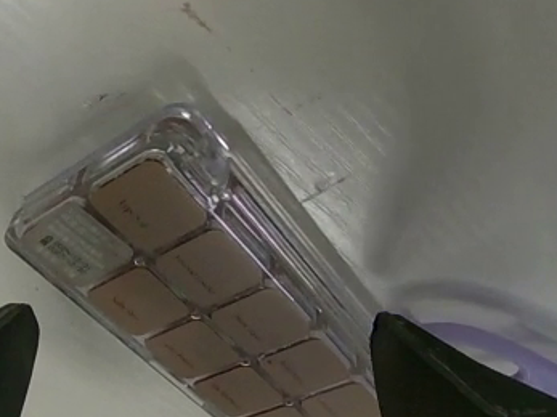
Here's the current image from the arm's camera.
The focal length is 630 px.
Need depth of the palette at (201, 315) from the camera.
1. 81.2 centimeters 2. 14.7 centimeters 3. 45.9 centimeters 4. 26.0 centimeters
2. 14.7 centimeters
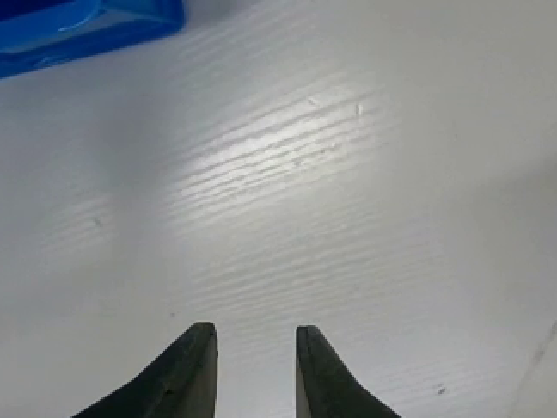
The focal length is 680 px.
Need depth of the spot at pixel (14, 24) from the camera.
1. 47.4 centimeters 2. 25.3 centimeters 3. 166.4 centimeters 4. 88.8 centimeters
2. 25.3 centimeters
